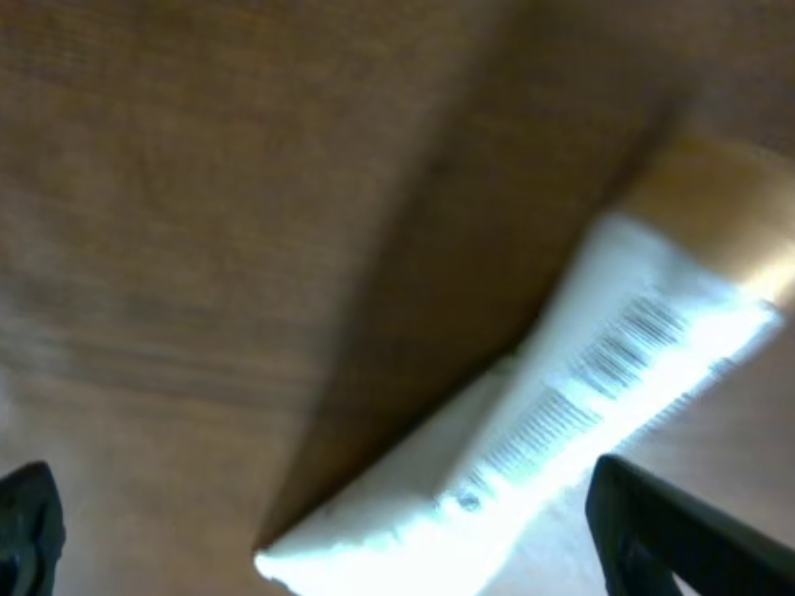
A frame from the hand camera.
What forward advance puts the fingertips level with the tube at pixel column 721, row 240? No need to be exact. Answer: About 5 cm.
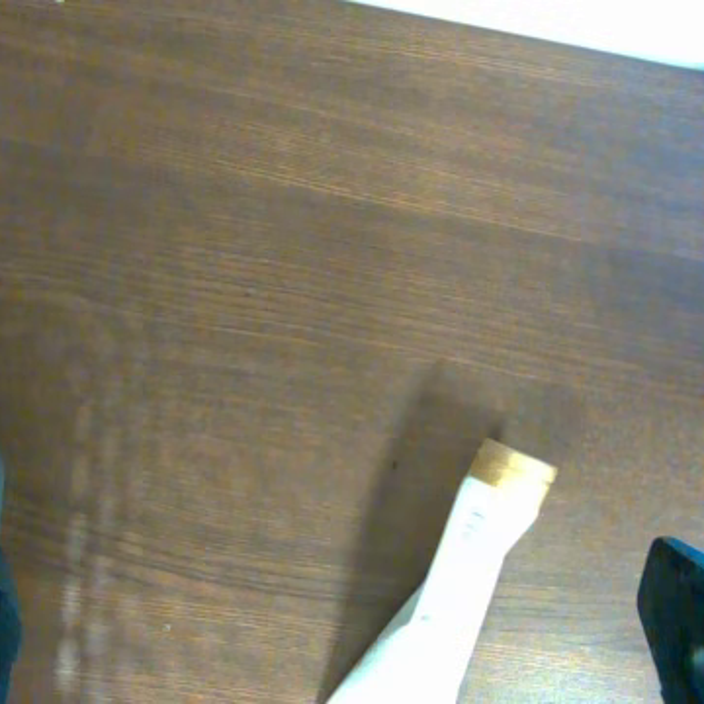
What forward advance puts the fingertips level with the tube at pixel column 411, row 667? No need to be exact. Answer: About 20 cm.
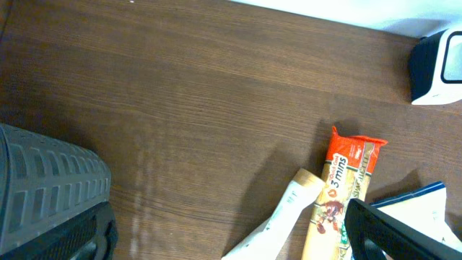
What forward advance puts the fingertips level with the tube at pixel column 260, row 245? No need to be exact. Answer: About 19 cm.
